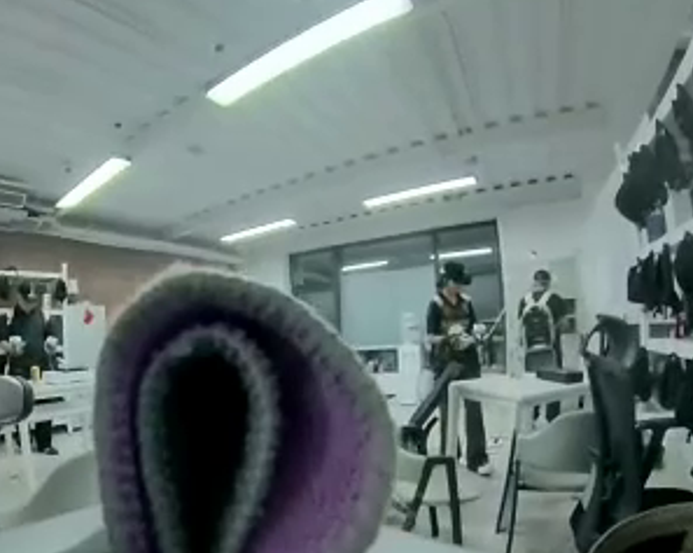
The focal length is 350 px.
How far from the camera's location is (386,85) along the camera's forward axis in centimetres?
269.5

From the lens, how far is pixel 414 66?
98.56 inches

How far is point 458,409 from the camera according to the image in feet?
7.497

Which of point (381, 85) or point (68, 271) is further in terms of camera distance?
point (68, 271)

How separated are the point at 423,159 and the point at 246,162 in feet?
5.853

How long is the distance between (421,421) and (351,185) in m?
2.882

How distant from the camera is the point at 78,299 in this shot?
135.99 inches

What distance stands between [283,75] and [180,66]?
71.8 centimetres

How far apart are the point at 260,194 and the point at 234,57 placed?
7.931 feet

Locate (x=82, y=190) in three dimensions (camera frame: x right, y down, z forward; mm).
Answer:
(-2277, -878, 2546)

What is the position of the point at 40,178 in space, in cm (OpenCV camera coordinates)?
(-306.2, -118.5, 272.7)

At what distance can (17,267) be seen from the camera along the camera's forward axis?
289.2 cm

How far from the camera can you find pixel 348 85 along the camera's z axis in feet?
8.620

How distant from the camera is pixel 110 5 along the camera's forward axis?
4.541ft

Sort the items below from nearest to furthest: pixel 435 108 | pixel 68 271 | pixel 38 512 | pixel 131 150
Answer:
pixel 38 512, pixel 131 150, pixel 435 108, pixel 68 271

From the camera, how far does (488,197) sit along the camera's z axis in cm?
501.6
